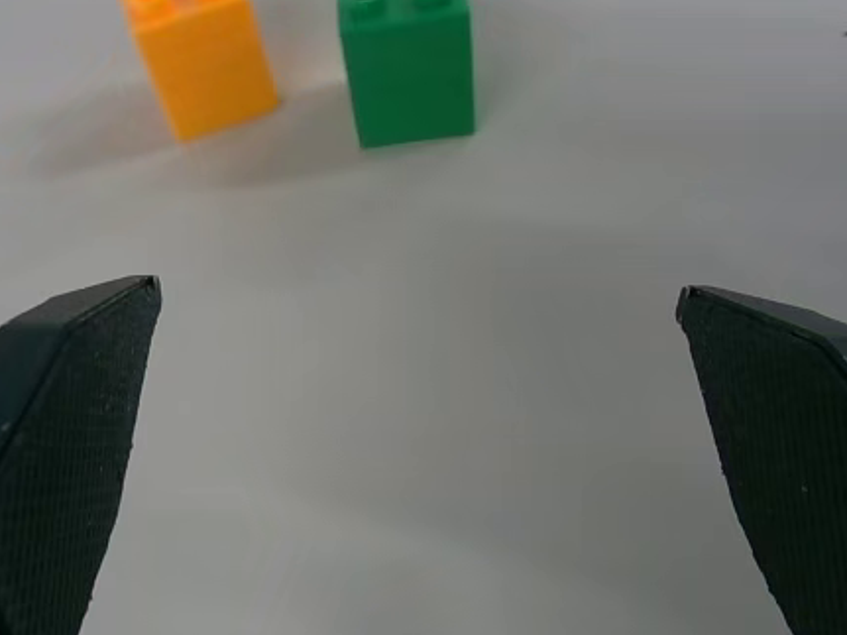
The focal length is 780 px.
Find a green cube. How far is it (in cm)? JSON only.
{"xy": [403, 20], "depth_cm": 18.6}
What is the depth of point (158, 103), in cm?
23.9
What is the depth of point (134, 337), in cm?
9.4
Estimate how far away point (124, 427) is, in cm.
8.9
